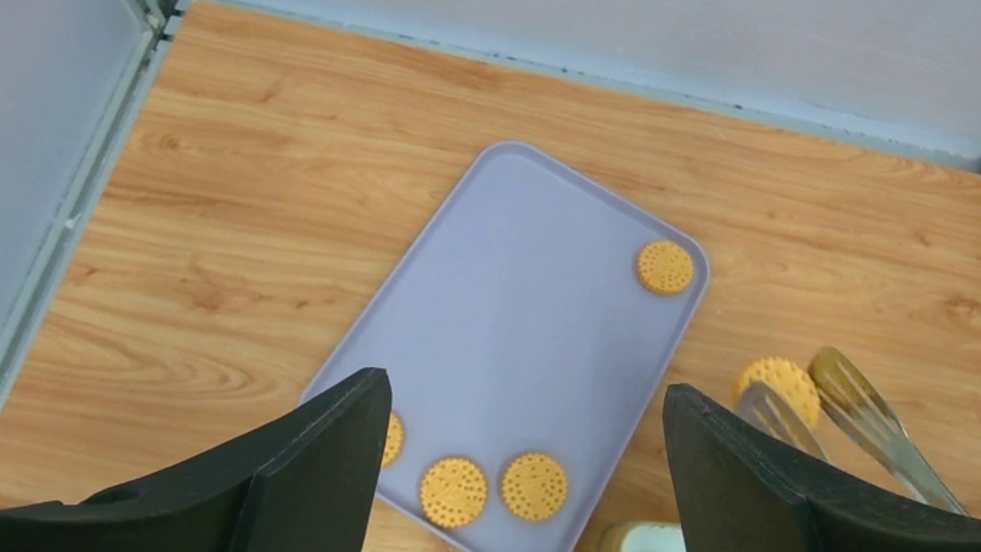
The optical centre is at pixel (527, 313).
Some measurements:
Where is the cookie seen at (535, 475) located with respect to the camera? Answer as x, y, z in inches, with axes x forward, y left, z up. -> (17.6, -0.2, -4.6)
